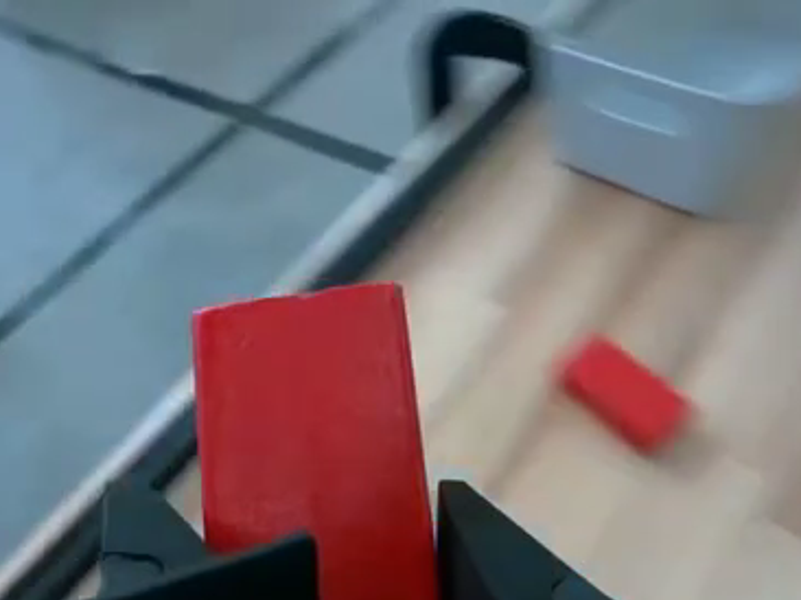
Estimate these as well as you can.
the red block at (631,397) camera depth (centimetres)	32.9
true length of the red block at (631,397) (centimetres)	5.9
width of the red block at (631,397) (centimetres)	3.2
